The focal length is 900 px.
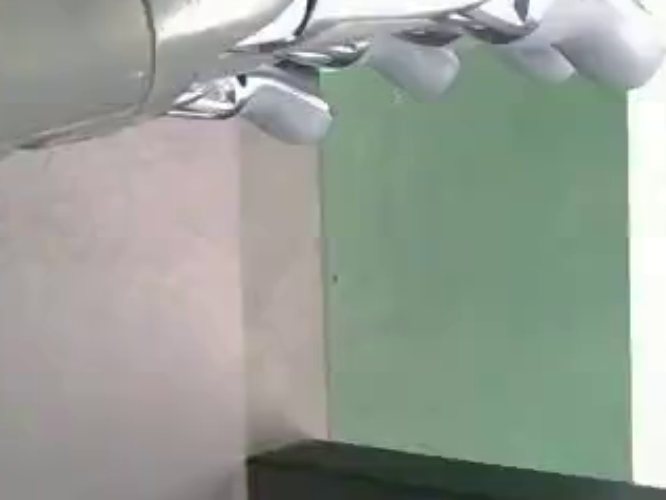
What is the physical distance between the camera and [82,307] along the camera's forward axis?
27.0cm

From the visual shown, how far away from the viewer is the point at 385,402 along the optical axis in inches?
15.48

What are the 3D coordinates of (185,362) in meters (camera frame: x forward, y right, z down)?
(0.300, -0.047, 0.037)

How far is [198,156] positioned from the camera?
0.302 m

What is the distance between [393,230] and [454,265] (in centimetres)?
5.6

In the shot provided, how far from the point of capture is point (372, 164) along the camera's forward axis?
0.375 metres

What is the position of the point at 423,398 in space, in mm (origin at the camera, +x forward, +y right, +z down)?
(417, 43, 70)

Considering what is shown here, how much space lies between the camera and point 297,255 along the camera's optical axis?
340mm

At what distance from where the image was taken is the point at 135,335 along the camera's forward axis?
0.932 feet

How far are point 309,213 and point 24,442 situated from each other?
13.4 centimetres

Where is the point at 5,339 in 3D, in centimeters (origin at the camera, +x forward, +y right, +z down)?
(25.2, -8.7, 2.4)

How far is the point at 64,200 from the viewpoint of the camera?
10.39 inches

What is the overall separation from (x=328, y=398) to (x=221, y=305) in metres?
0.070

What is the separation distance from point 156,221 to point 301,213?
2.62 inches

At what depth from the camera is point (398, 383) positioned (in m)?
0.401

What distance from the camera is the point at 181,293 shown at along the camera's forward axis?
0.975 feet

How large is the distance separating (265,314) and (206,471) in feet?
0.193
